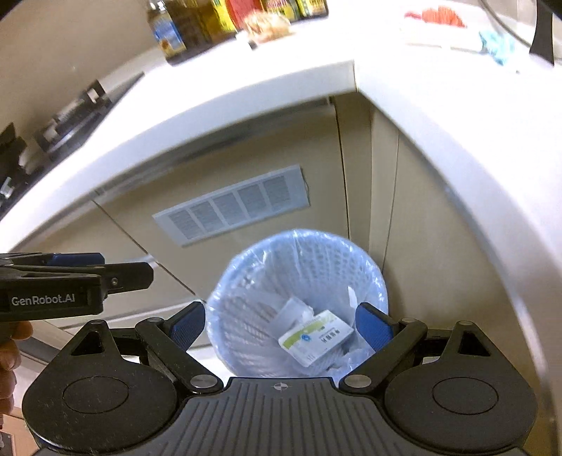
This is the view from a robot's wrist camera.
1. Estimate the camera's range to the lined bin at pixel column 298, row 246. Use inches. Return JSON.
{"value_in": 16}
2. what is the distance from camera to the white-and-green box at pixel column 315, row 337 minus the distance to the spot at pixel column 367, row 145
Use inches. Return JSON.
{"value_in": 4}
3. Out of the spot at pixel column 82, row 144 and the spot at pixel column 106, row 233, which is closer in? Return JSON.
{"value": "spot at pixel column 82, row 144"}
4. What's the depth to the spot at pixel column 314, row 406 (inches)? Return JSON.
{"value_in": 2}
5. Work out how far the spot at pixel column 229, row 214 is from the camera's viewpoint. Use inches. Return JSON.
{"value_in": 15}
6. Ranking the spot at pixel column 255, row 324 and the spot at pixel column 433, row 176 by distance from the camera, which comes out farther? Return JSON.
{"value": "spot at pixel column 255, row 324"}
